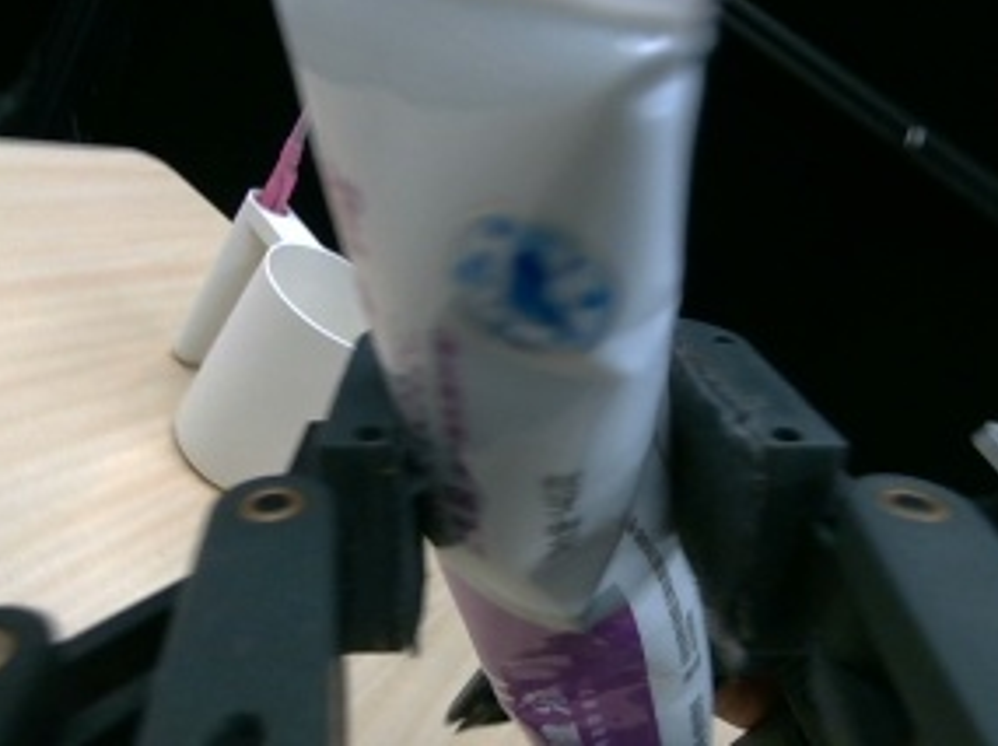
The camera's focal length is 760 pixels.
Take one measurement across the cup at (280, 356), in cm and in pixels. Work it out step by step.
Actual size ≈ 11.6 cm
Edge pixels: (211, 482), (337, 255)
Size in the image = sqrt((337 - 211)^2 + (482 - 255)^2) = 260 px
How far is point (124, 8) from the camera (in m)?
1.22
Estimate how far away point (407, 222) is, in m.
0.07
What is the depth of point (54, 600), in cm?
25.0
